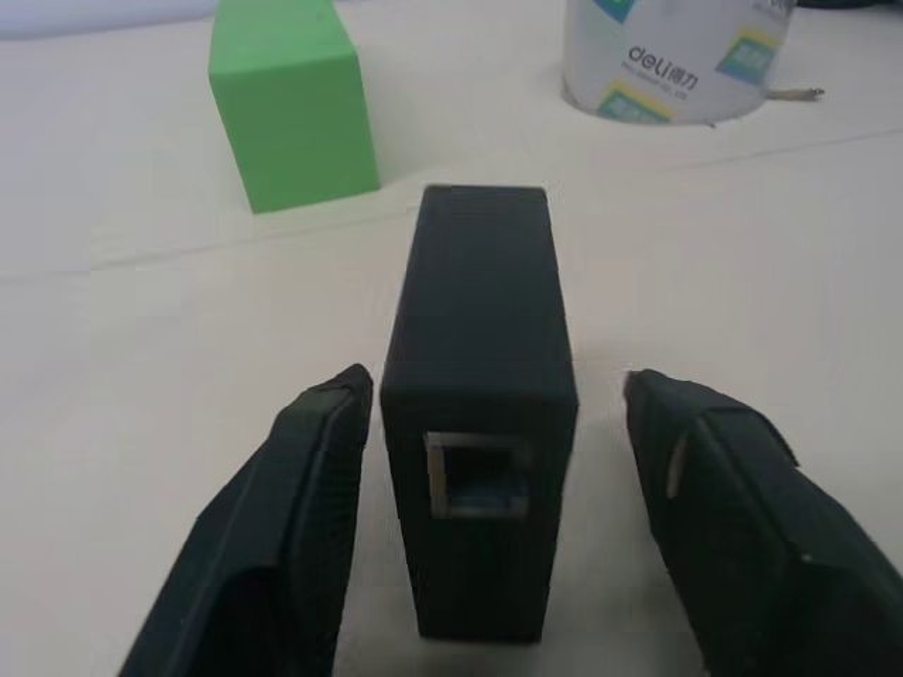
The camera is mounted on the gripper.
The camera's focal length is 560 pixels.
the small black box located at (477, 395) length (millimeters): 79
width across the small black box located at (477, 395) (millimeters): 23
